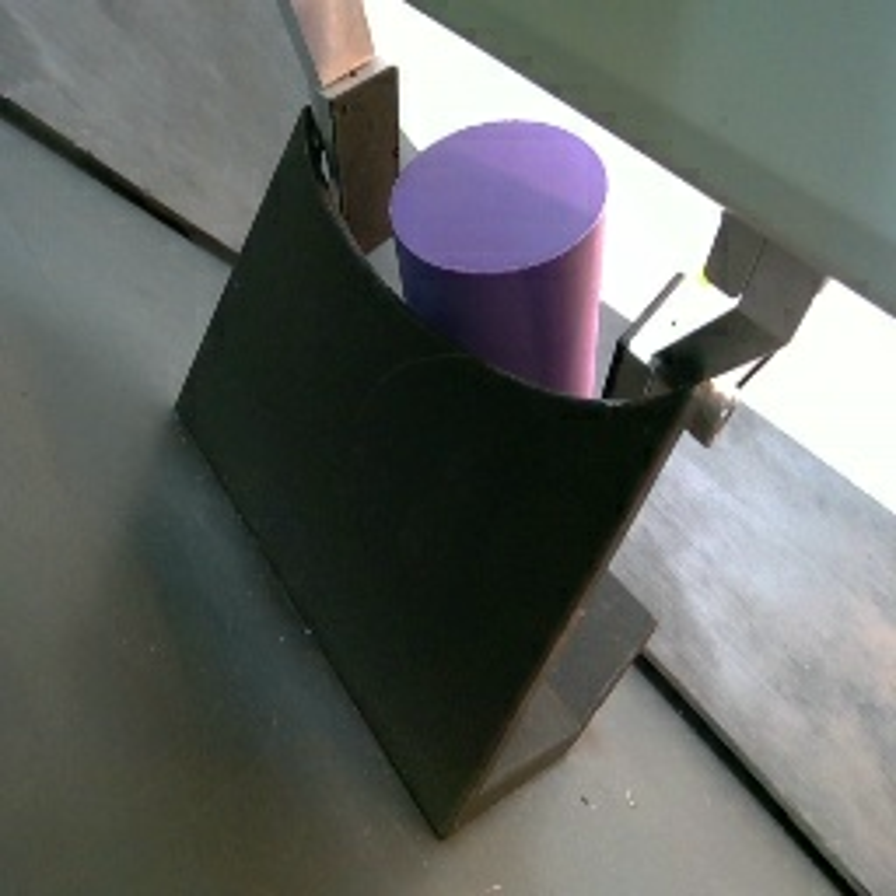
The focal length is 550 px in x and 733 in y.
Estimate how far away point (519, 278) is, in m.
0.110
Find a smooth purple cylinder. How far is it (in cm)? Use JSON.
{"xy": [498, 229], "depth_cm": 11.6}
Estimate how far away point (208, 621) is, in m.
0.102
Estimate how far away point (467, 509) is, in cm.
10.7
